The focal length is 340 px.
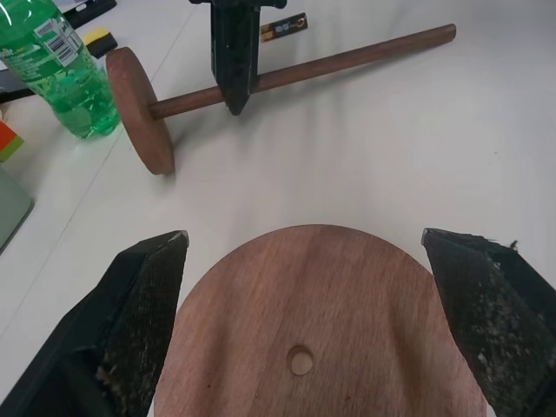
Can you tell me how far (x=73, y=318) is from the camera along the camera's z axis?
0.200 feet

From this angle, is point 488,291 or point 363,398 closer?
point 488,291

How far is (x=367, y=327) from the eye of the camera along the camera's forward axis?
0.15m

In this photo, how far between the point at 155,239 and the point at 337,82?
0.23 metres

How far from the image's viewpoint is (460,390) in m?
0.13

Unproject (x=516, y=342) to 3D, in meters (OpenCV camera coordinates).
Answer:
(0.045, 0.025, 0.064)

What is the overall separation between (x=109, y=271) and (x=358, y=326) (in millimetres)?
118

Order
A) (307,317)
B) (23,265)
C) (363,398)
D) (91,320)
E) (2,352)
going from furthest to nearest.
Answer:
(23,265)
(2,352)
(307,317)
(363,398)
(91,320)

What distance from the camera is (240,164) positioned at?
0.26 meters

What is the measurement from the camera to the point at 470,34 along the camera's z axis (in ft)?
0.88

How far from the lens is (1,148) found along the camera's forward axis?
363mm

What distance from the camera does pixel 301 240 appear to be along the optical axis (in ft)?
0.62

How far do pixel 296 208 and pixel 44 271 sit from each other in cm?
19.6

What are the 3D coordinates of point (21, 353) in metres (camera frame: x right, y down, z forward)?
(-0.164, 0.092, 0.216)

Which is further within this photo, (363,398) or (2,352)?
(2,352)

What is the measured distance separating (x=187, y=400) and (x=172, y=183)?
16.0 cm

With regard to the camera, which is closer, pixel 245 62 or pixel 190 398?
pixel 190 398

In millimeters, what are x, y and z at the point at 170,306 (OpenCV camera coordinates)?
(-27, 25, 87)

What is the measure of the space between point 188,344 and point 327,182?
12.7 cm

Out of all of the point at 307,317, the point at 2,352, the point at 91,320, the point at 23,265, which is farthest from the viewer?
the point at 23,265

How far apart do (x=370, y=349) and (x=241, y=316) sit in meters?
0.06

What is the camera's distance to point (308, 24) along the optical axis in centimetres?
34.8

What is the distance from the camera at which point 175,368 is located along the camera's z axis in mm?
168
